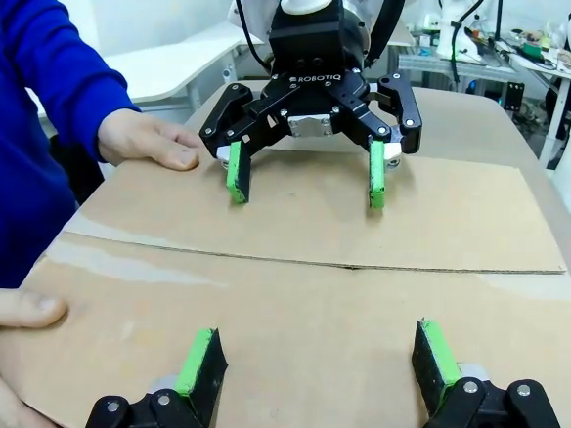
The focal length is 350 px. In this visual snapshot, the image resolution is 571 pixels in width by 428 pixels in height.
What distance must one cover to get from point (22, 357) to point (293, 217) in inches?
7.41

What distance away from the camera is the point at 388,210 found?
221 millimetres

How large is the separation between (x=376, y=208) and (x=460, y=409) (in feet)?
0.511

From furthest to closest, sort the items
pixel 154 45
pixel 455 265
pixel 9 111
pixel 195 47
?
pixel 154 45 → pixel 195 47 → pixel 9 111 → pixel 455 265

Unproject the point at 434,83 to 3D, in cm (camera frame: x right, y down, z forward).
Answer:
(84.1, -74.8, 180.9)

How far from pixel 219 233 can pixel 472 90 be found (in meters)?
1.910

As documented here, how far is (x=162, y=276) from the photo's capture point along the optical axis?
0.635ft

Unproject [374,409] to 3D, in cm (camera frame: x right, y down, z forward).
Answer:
(3.4, 7.5, 11.9)

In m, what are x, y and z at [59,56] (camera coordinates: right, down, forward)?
(-0.240, -0.169, 0.297)

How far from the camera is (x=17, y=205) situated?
0.310m

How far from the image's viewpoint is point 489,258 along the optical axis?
0.598ft

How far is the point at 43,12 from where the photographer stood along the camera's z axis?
0.288 meters

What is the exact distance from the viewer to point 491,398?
0.278ft

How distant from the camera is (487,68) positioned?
133.8cm

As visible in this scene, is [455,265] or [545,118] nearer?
[455,265]

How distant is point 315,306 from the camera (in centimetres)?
17.1

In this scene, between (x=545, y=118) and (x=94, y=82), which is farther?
(x=545, y=118)

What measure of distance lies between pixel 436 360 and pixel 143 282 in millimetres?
158

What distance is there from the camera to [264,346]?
0.155m

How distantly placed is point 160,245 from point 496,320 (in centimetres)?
19.7

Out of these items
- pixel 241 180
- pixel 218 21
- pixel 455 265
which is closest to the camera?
pixel 455 265

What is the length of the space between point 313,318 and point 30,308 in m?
0.157

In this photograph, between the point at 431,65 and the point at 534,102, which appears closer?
the point at 431,65
